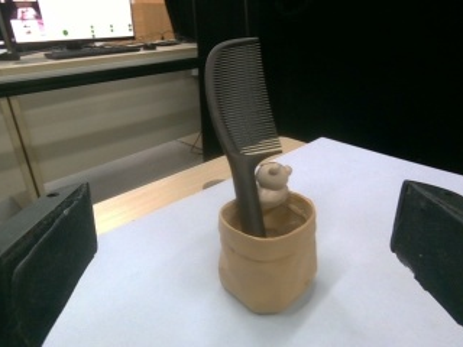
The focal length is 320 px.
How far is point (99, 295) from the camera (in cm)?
27.0
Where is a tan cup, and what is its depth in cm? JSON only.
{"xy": [268, 265], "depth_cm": 22.2}
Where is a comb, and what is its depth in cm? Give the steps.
Location: (235, 86)
Edge pixels: (220, 143), (275, 132)
Size in the image = sqrt((275 - 220)^2 + (143 - 132)^2) = 56 px
Actual size ≈ 4.8 cm
Depth = focal length * actual size / size in the image = 320 * 4.8 / 56 = 27.4 cm
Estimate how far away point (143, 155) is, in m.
2.114
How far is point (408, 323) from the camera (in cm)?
23.9
